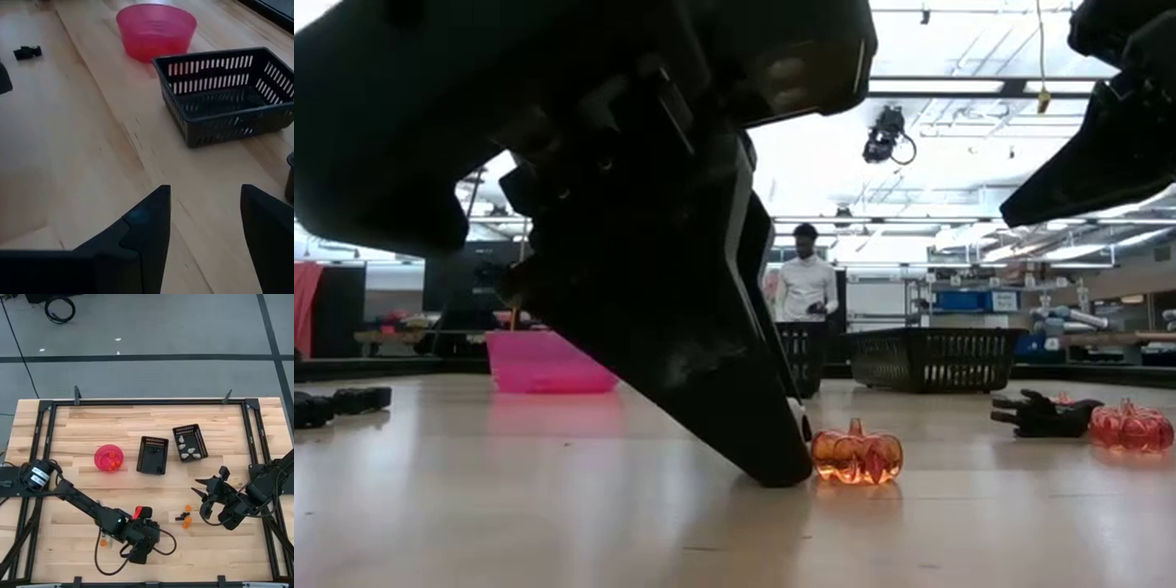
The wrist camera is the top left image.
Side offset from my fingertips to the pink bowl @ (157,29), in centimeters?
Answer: left: 4.9 cm
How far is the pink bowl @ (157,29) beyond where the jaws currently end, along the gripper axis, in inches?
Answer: 15.0 in
